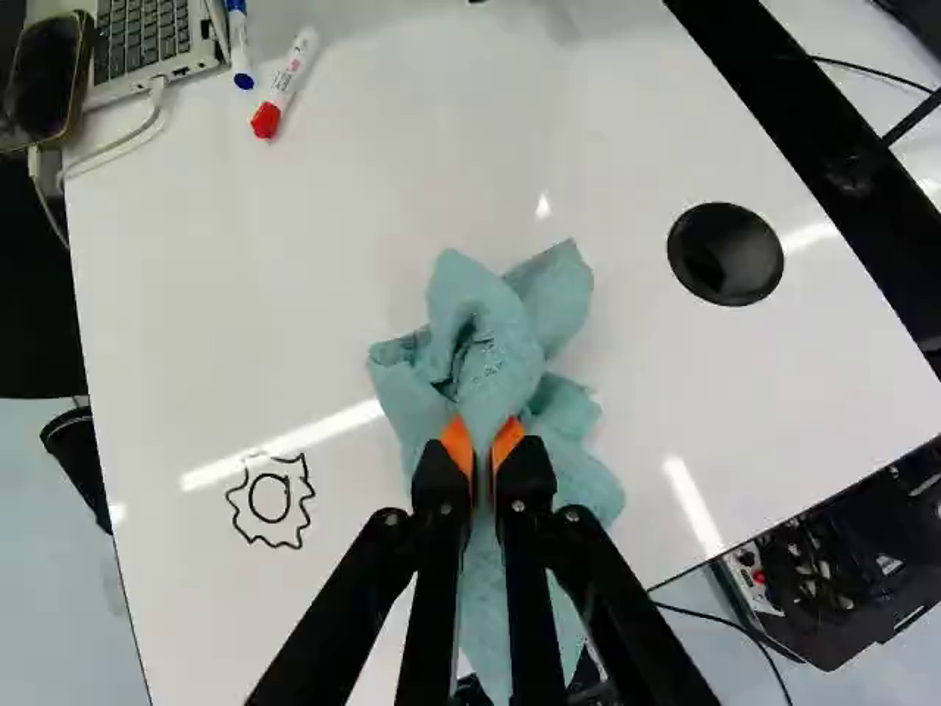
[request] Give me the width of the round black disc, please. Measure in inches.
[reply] 3.6
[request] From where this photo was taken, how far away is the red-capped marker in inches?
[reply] 12.2
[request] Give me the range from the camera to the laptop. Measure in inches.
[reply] 13.1
